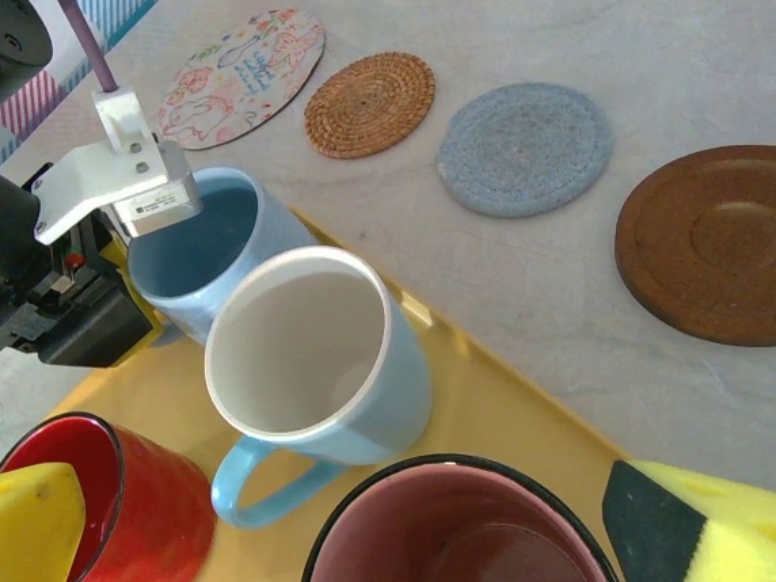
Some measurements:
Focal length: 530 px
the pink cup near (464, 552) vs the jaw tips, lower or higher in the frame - Lower
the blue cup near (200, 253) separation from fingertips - 280 millimeters
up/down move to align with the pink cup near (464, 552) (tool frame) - Down: 139 millimeters
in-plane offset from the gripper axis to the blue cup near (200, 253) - Left: 92 millimeters, down: 61 millimeters
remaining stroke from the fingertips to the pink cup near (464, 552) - 94 millimeters
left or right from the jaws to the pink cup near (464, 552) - Right
